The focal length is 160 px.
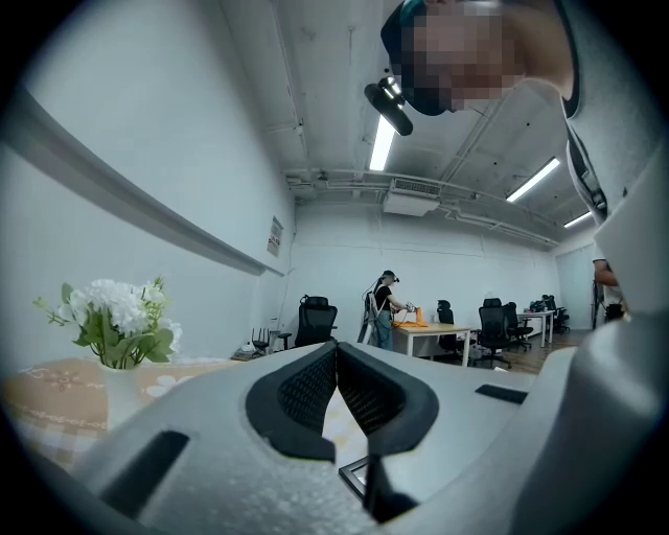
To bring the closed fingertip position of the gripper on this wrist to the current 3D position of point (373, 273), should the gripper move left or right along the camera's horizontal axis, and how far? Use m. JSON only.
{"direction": "right", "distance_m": 0.722}

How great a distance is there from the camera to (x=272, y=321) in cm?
240.4

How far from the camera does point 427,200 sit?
2.44m

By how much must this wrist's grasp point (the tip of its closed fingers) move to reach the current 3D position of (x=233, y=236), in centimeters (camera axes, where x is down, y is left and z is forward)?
(-32.2, 97.2, 123.4)

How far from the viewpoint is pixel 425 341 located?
2.54 meters

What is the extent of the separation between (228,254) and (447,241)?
3.91m

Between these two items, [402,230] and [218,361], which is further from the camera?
[402,230]

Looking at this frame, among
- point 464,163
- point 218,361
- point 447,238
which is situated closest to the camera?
point 218,361

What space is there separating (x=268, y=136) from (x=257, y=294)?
216.6cm

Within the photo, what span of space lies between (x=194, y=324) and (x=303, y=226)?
250.5 cm

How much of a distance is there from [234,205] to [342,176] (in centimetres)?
201.2

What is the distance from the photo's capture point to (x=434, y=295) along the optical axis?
2.76 metres

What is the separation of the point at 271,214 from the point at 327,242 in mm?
1229

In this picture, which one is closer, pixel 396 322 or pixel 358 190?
pixel 396 322

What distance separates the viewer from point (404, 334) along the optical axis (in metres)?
2.53

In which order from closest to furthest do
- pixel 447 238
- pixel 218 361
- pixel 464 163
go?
pixel 218 361 → pixel 464 163 → pixel 447 238

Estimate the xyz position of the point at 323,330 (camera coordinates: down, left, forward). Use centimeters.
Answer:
(83.9, 13.9, 190.0)

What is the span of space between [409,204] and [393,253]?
0.97m

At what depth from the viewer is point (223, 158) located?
1.02 m

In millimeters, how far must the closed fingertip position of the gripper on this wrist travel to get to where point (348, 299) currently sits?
2739

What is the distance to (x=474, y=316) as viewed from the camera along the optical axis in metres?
2.62

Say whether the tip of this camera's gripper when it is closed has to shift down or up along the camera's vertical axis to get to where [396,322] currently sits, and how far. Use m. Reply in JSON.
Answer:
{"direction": "down", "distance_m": 0.883}

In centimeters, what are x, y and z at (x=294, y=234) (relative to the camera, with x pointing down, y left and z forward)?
(-60.4, 80.6, 306.4)

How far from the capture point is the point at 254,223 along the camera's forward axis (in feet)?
5.56

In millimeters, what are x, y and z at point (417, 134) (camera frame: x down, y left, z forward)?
(-1966, -1249, 1798)

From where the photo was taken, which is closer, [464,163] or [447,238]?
[464,163]

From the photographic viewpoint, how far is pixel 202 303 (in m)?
1.12
